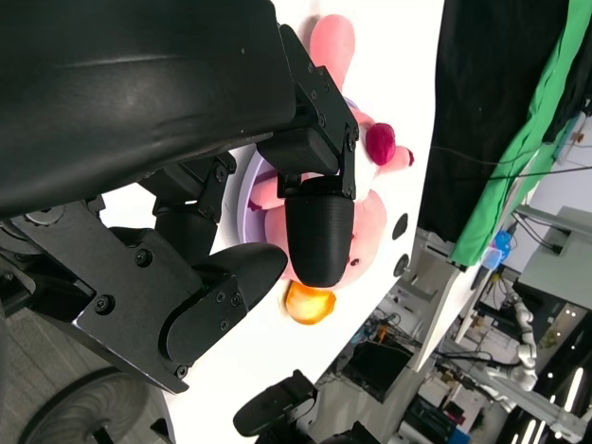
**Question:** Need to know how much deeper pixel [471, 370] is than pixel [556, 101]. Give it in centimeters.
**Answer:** 142.8

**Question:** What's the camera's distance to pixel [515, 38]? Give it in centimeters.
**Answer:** 73.3

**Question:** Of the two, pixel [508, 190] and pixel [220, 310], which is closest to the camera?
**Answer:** pixel [220, 310]

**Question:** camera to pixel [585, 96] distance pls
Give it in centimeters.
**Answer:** 110.5

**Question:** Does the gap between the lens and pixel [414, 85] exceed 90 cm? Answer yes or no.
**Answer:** No.

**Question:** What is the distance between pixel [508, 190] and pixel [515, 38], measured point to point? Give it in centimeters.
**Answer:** 37.4

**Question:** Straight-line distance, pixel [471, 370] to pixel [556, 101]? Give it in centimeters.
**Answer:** 194.0

